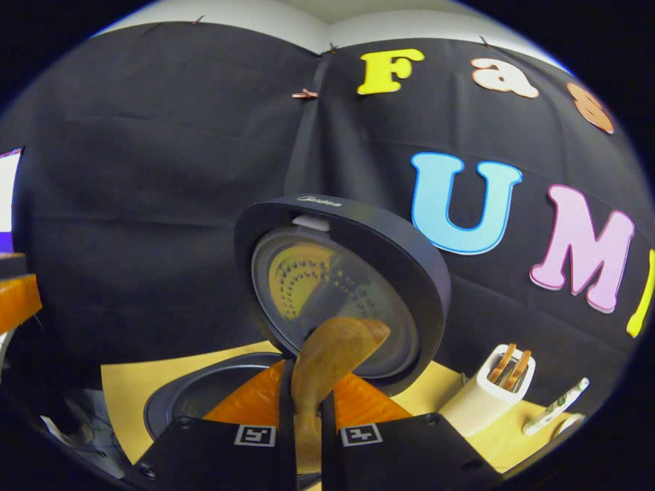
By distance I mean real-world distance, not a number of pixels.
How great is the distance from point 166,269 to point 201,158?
527mm

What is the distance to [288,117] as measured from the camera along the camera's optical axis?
763mm

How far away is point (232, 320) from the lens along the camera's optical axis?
99.1 cm

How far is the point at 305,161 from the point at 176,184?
512 mm

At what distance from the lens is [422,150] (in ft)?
1.988

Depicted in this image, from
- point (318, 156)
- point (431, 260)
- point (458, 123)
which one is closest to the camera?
point (431, 260)

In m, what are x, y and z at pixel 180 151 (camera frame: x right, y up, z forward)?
(-0.548, 0.422, 0.713)

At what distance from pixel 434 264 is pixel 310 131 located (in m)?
0.836

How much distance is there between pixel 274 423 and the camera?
0.061 m

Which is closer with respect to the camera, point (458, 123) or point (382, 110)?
point (458, 123)

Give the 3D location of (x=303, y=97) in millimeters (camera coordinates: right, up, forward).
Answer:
(-73, 650, 745)

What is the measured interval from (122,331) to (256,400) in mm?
1087

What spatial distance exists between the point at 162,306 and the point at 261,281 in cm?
87.5

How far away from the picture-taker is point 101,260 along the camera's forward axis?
0.590 metres

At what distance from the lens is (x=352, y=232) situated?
13.4 centimetres

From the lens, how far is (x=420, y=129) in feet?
1.944

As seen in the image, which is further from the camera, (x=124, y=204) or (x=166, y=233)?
(x=166, y=233)

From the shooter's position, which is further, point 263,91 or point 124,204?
point 263,91

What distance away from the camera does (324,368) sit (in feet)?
0.295

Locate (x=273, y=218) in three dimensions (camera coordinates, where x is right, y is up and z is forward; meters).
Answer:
(-0.041, 0.023, 0.177)

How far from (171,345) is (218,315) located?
317 mm

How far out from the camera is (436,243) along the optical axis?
62.6 centimetres

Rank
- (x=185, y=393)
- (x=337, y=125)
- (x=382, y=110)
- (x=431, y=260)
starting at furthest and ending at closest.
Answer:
1. (x=337, y=125)
2. (x=382, y=110)
3. (x=185, y=393)
4. (x=431, y=260)
